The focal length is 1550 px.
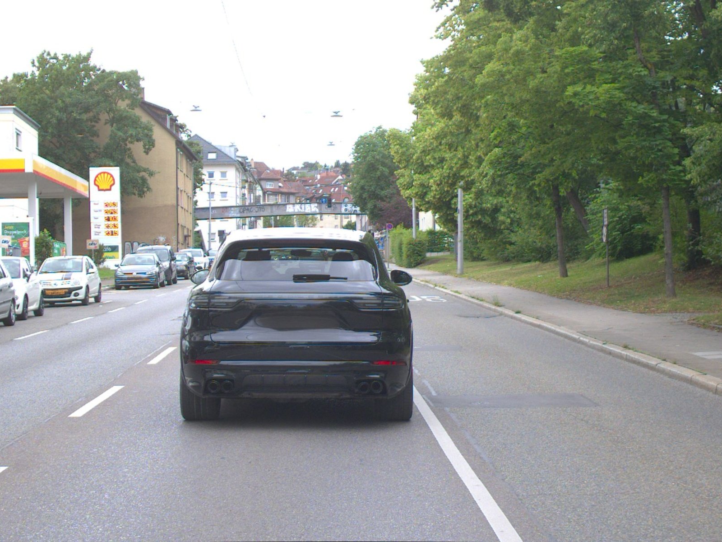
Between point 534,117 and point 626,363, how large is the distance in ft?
73.9

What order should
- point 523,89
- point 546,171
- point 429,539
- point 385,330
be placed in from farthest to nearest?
point 546,171
point 523,89
point 385,330
point 429,539

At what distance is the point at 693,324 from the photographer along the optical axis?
25980 mm

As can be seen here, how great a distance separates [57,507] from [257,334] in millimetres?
3300

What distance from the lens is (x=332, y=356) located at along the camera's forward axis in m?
12.1

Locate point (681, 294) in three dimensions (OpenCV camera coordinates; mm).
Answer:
(6720, 498, 32551)

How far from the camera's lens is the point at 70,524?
27.7 feet

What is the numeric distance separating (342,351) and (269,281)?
801 millimetres

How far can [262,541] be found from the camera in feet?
26.4

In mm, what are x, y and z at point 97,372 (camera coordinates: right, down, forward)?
(-3210, 1236, 18818)

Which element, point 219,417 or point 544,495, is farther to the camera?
point 219,417

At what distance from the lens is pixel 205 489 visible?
970 centimetres

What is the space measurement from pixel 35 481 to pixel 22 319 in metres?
23.4

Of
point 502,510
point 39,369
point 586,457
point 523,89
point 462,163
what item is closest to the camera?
point 502,510

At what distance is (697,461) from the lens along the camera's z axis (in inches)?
437

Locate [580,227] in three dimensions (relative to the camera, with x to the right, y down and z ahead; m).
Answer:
(8.15, -1.61, 57.59)

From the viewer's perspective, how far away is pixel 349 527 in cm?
849

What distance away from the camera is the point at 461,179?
62108 millimetres

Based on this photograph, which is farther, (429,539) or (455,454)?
(455,454)

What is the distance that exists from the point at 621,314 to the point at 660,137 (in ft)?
14.1

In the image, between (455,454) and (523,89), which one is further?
(523,89)

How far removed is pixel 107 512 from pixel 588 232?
49446 mm

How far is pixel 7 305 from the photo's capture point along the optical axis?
31.0m
